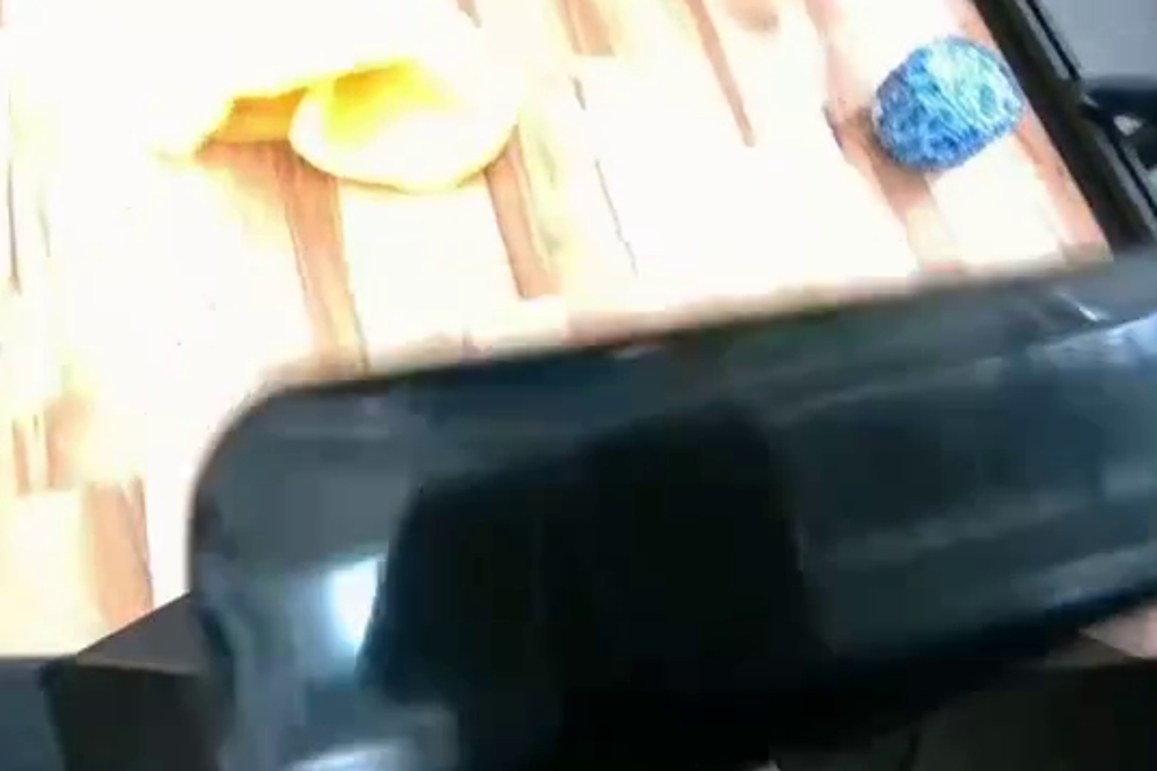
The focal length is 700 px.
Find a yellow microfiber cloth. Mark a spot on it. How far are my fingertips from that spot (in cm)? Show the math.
Where the fingertips would meet: pixel (561, 512), depth: about 10.9 cm
Yellow microfiber cloth: pixel (370, 78), depth: about 31.6 cm
Forward = object depth - fingertip depth = 31.6 - 10.9 = 20.7 cm
Right of the fingertips: about -6.6 cm
Down from the fingertips: about -16.0 cm
Total distance = sqrt(forward^2 + right^2 + down^2) = sqrt(20.7^2 + (-6.6)^2 + (-16.0)^2) = 27.0 cm
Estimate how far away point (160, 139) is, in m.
0.305
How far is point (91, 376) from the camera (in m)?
0.267
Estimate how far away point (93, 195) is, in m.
0.292
